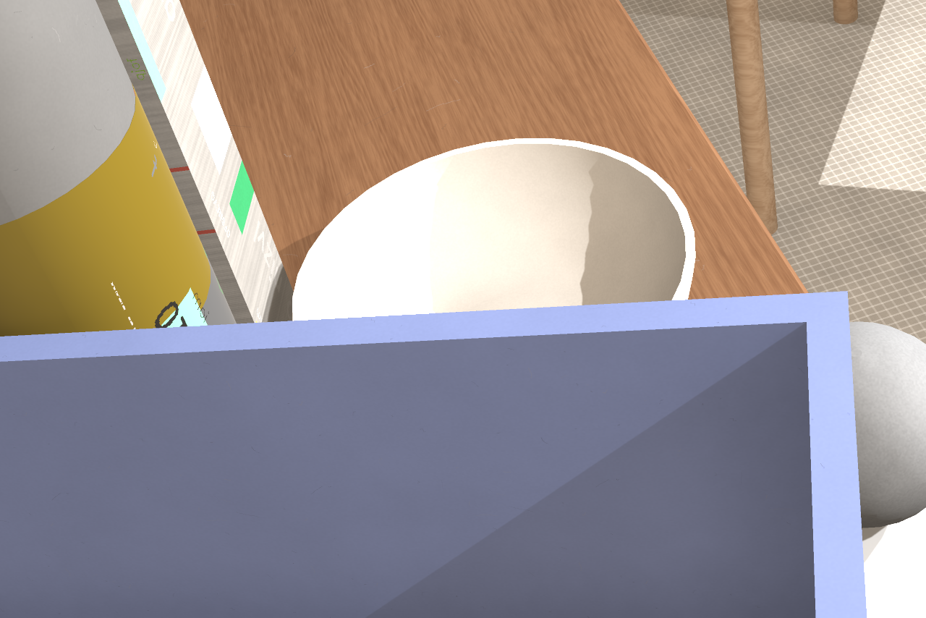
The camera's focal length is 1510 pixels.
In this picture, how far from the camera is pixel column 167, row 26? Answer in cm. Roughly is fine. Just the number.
44

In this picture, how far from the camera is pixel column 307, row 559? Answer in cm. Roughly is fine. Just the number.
41

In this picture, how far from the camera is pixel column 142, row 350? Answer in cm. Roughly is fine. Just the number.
36

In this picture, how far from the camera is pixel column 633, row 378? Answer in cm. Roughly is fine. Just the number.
34

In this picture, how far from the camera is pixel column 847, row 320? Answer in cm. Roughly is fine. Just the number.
32

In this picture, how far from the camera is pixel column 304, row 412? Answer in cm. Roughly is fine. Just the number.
37

